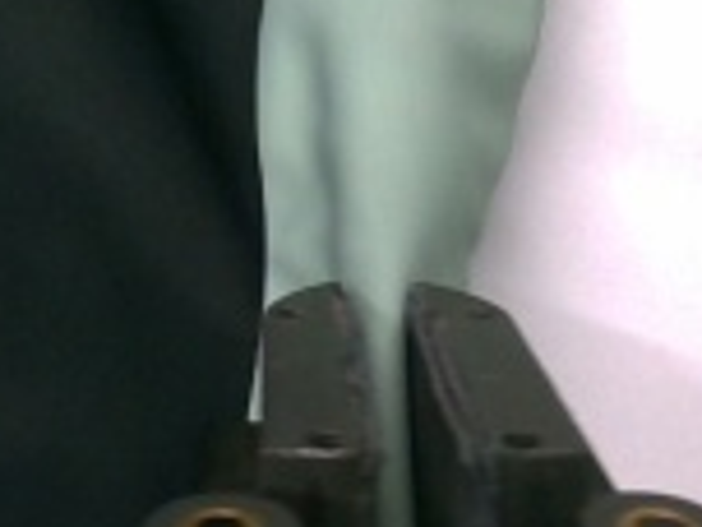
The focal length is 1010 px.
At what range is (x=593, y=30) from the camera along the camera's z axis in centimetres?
16.8

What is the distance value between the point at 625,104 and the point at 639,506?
101 millimetres

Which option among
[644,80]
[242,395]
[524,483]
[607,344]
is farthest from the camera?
[644,80]

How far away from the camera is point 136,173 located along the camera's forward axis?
0.446 ft

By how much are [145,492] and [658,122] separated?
95 mm

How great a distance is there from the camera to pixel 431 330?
0.09 m

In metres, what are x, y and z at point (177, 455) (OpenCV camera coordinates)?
(-0.020, 0.023, 0.117)

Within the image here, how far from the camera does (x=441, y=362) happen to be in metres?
0.09

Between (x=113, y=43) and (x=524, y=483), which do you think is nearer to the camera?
(x=524, y=483)

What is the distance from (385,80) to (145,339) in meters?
0.04

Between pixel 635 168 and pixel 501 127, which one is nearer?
pixel 501 127

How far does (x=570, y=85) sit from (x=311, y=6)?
0.162 feet

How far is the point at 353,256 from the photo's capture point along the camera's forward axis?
0.11 meters

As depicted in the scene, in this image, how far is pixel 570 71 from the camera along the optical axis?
16.4 cm

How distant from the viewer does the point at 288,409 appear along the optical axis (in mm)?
79

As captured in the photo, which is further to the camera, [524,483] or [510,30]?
[510,30]

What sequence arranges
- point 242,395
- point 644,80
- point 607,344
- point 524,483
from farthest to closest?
point 644,80 → point 607,344 → point 242,395 → point 524,483

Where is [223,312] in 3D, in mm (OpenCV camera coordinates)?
(-16, 6, 123)

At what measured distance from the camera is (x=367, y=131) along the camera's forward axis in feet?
0.38

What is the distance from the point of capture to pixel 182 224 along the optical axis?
0.430 feet

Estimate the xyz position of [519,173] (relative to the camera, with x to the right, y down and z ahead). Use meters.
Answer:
(0.025, -0.014, 0.154)

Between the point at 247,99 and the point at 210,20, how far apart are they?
0.02 metres
